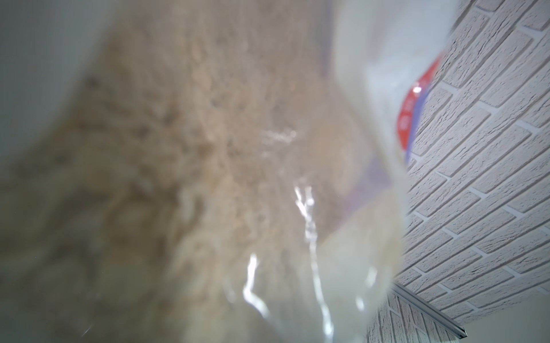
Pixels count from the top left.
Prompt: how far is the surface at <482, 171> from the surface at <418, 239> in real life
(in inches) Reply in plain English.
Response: The surface at <418, 239> and the surface at <482, 171> are 11 in apart.

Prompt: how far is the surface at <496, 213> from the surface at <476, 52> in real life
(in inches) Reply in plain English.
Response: The surface at <476, 52> and the surface at <496, 213> are 16 in apart.

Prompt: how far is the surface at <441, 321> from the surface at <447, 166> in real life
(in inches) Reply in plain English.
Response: The surface at <447, 166> and the surface at <441, 321> are 23 in apart.

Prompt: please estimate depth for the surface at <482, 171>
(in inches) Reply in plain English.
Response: The image puts the surface at <482, 171> at a depth of 20 in.

